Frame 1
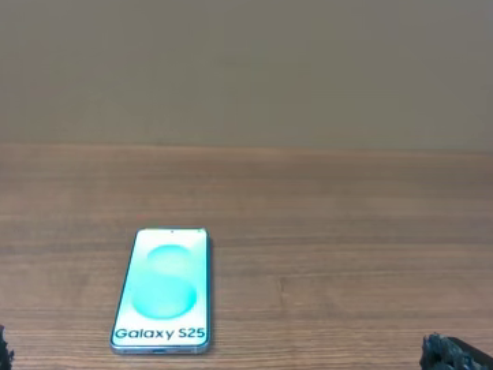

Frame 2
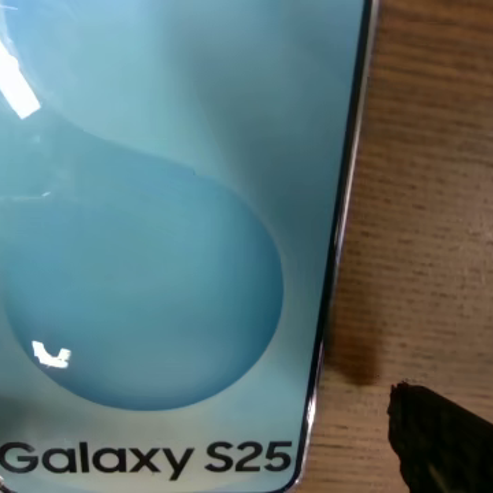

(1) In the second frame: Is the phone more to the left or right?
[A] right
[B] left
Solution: B
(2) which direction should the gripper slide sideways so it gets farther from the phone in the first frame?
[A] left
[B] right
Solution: B
